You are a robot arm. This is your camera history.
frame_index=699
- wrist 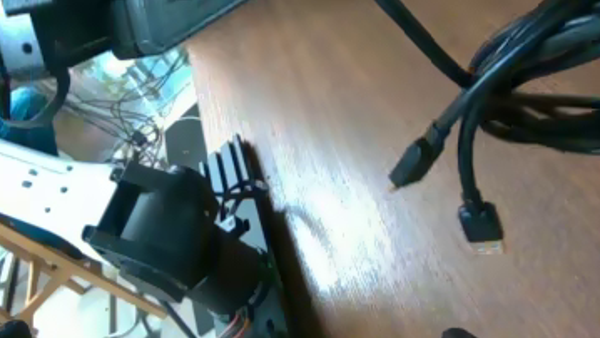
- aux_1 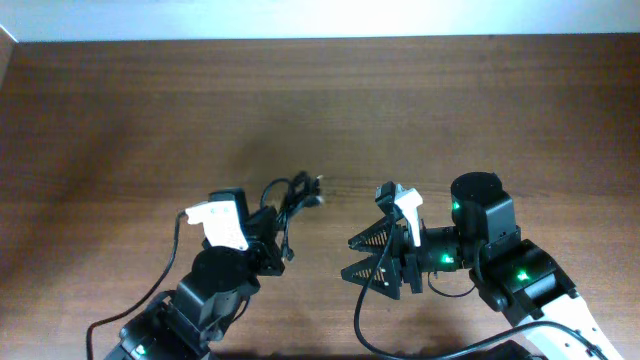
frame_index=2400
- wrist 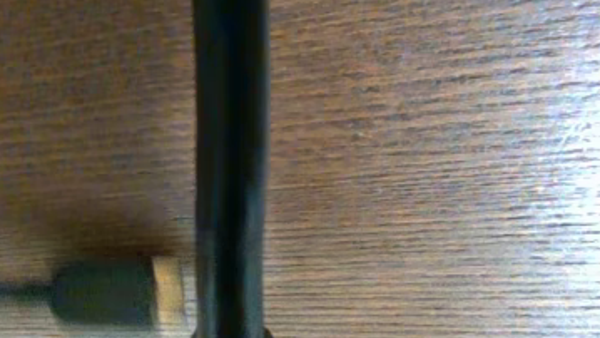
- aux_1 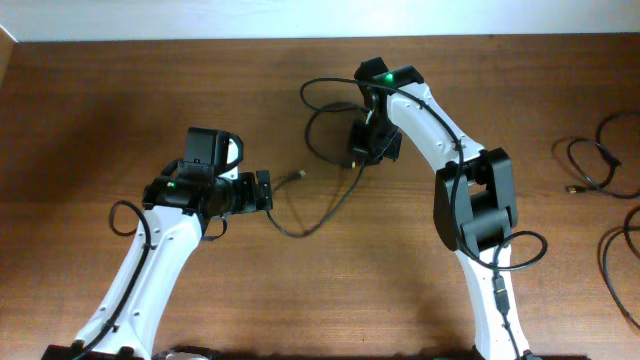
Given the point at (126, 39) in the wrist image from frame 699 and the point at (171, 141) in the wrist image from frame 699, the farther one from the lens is the point at (171, 141) in the wrist image from frame 699.
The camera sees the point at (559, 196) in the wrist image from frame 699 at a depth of 37 centimetres.
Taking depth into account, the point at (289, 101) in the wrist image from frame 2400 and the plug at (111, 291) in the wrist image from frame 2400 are 6 centimetres apart.
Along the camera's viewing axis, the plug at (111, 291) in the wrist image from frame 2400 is 11 centimetres out.
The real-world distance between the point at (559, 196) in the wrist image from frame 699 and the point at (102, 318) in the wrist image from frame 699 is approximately 208 centimetres.
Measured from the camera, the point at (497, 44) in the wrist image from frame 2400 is 8 centimetres away.
